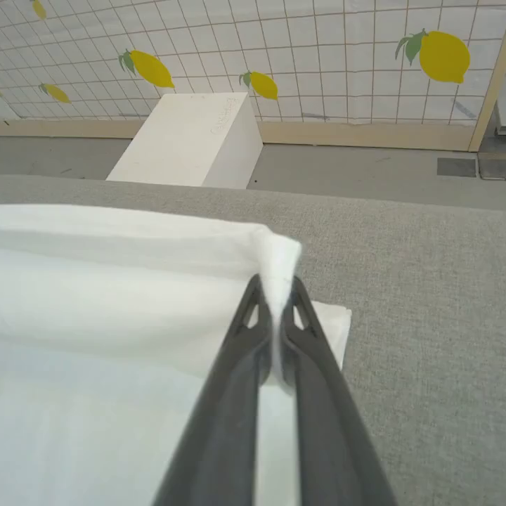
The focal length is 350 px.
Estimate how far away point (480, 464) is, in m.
0.15
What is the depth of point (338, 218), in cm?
25.1
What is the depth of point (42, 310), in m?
0.16
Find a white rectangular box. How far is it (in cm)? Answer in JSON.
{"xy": [195, 146], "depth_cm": 67.4}
